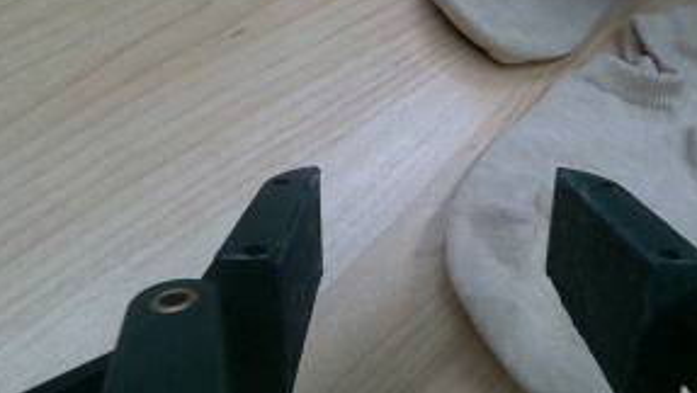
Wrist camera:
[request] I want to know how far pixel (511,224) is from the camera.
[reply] 150 mm or so.
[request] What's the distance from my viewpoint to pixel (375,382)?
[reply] 137 mm or so.
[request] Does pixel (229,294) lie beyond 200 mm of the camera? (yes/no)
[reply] No
